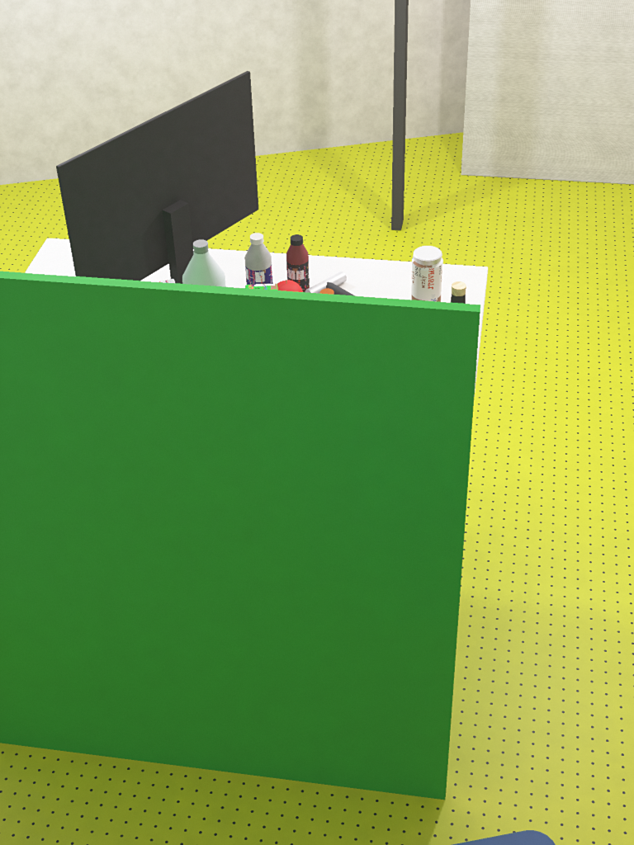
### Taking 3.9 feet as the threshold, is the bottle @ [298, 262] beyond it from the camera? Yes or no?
Yes

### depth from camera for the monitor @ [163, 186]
8.5 feet

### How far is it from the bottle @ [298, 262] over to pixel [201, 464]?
2.6 feet

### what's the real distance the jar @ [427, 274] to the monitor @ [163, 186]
2.0 feet

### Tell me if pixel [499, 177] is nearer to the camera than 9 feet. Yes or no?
No

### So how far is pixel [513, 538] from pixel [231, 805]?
3.5 feet

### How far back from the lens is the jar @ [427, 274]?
8.9 feet

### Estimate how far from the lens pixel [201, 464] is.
7.0 feet

